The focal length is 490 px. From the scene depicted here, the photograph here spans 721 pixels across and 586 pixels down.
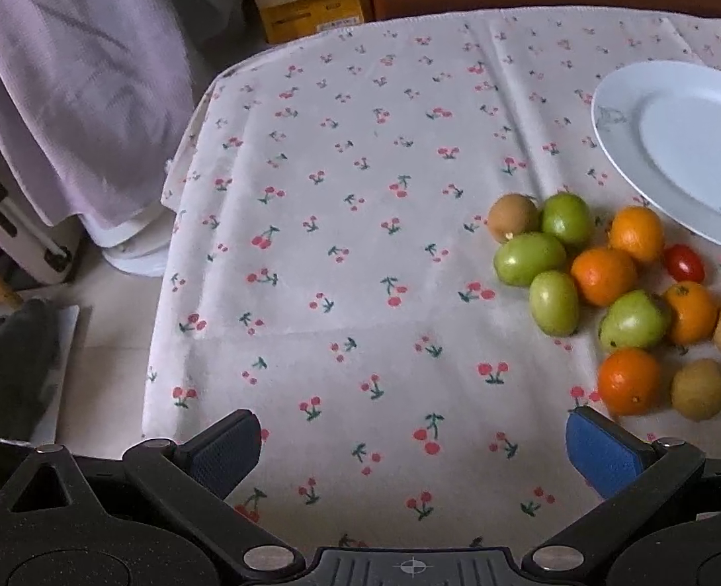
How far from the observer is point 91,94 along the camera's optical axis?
1.616ft

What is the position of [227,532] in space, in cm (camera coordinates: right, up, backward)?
(-2.2, -3.7, -6.9)

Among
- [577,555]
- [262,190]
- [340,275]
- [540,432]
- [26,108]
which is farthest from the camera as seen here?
[26,108]

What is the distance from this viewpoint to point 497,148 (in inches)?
11.78

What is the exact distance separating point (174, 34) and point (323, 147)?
0.301m

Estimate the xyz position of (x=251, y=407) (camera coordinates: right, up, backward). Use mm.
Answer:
(-53, -55, -230)

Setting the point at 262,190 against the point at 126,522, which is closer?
the point at 126,522

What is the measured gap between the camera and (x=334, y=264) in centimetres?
27.0

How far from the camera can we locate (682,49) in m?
0.340

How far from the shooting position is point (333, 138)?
334 mm

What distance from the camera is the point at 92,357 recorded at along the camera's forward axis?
690 mm

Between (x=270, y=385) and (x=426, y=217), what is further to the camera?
(x=426, y=217)

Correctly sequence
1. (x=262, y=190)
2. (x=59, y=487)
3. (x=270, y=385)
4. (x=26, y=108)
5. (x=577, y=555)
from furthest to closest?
(x=26, y=108), (x=262, y=190), (x=270, y=385), (x=59, y=487), (x=577, y=555)

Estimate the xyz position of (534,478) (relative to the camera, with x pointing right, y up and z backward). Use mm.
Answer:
(71, -78, -187)

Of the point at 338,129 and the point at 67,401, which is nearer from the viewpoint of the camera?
the point at 338,129

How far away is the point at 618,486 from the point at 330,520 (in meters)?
0.131

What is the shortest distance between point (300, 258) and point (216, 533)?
8.53 inches

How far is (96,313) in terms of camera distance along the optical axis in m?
0.738

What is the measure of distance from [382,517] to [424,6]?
430 millimetres

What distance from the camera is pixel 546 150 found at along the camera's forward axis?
28.9 centimetres

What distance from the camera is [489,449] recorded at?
198 millimetres

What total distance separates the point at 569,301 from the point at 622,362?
0.040m

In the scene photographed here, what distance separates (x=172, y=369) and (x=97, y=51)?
433 millimetres
